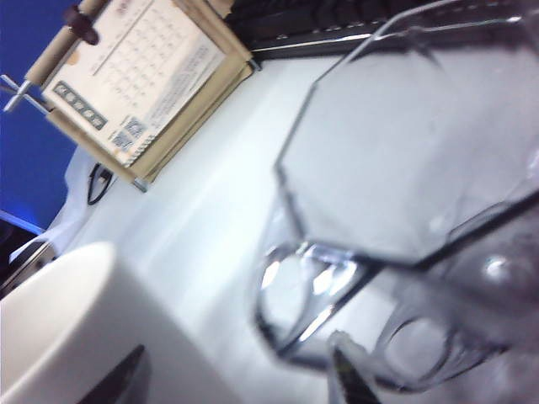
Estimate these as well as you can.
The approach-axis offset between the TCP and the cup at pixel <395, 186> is 4.9 in.
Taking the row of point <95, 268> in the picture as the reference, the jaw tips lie below it.
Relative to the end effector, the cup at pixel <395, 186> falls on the right.
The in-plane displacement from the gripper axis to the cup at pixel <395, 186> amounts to 2.9 in right and 0.9 in down.
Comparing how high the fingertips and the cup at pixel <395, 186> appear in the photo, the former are lower.
